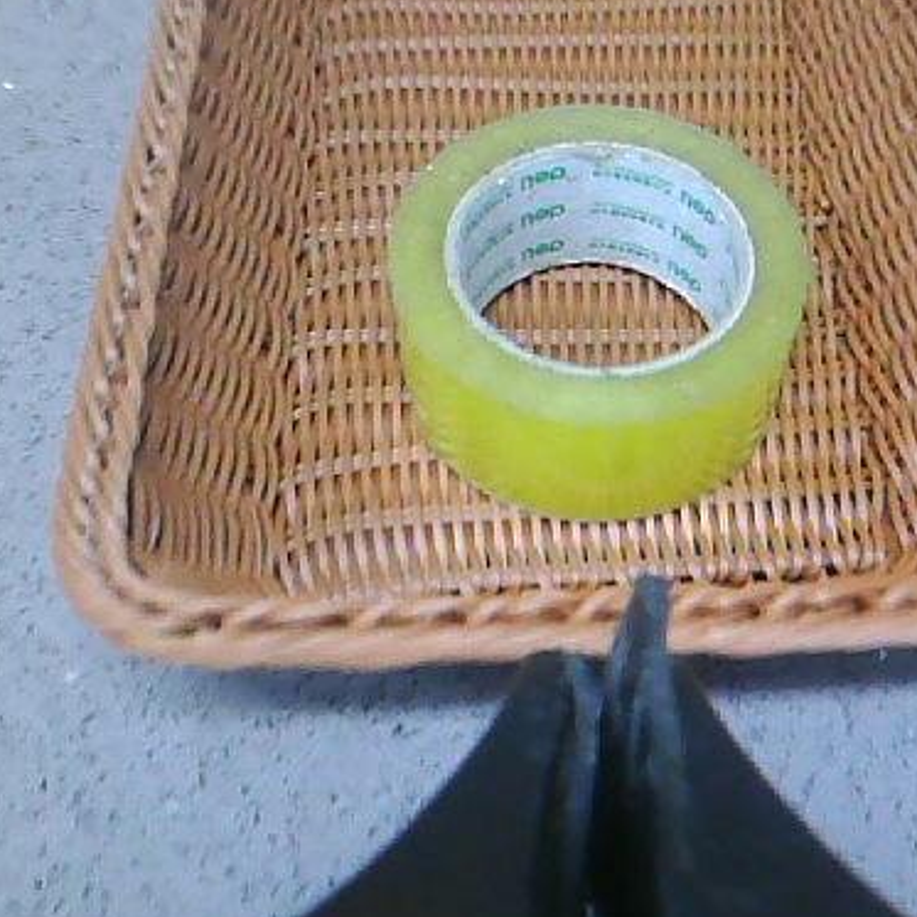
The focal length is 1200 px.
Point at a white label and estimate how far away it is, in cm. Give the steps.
Position in the image: (574, 200)
Endpoints: (446, 258), (753, 258)
Size in the image = 753 − 446 = 307 px
True size ≈ 8.1 cm
Distance from the camera = focal length × true size ÷ size in the image = 1200 × 8.1 ÷ 307 = 31.7 cm
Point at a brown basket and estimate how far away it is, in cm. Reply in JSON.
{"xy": [256, 507], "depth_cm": 31.8}
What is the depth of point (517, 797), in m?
0.088
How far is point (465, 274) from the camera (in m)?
0.324
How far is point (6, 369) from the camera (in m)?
0.365
